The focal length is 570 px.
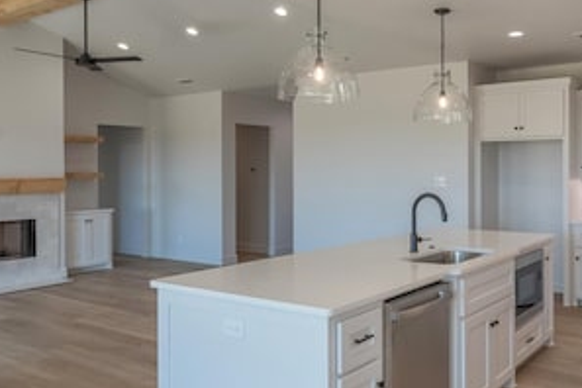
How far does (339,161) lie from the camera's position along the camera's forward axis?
24.0ft

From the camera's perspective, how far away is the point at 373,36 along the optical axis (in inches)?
230

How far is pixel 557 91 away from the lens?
17.9 feet

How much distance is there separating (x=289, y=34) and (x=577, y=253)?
3896 millimetres

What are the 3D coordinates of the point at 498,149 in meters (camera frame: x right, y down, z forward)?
(2.48, -0.53, 6.48)

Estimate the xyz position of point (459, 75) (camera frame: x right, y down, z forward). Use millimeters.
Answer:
(1901, -1334, 6135)

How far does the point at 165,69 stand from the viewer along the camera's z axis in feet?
27.2

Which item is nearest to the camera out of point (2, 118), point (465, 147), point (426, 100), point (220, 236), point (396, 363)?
point (396, 363)

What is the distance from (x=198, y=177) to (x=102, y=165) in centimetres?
223

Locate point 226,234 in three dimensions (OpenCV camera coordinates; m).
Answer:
(-0.90, 0.58, 8.78)

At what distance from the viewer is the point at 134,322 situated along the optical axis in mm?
5677

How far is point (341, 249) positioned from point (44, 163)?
5431mm

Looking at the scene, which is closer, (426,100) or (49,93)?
(426,100)

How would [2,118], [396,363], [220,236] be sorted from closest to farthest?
[396,363] < [2,118] < [220,236]

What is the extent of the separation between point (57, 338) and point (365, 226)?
3512mm

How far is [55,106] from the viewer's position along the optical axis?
778 centimetres

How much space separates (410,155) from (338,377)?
471cm

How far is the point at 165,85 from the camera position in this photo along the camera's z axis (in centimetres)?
896

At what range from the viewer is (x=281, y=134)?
33.1ft

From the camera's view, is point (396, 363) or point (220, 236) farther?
point (220, 236)

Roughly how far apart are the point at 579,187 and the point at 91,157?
6.86 metres

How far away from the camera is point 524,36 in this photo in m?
4.95

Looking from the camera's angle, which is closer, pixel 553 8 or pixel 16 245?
pixel 553 8
